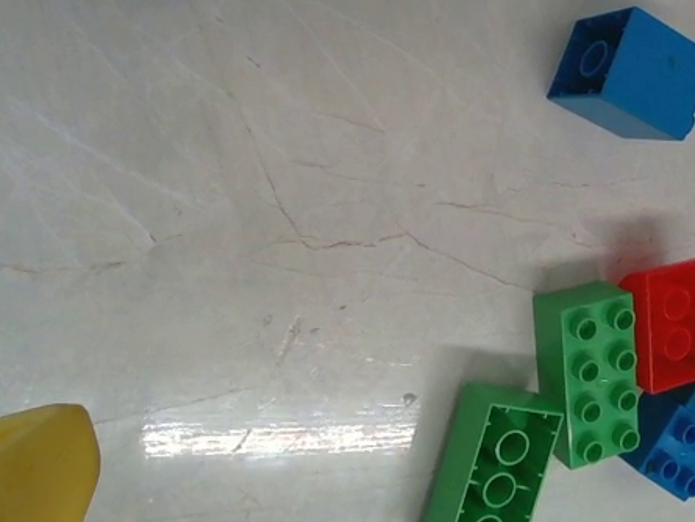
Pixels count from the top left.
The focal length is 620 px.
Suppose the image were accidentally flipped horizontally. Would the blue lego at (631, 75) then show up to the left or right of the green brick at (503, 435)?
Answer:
Left.
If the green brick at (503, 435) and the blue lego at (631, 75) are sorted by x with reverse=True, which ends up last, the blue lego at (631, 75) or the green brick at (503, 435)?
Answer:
The green brick.
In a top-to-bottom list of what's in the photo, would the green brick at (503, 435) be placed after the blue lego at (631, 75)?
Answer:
Yes.
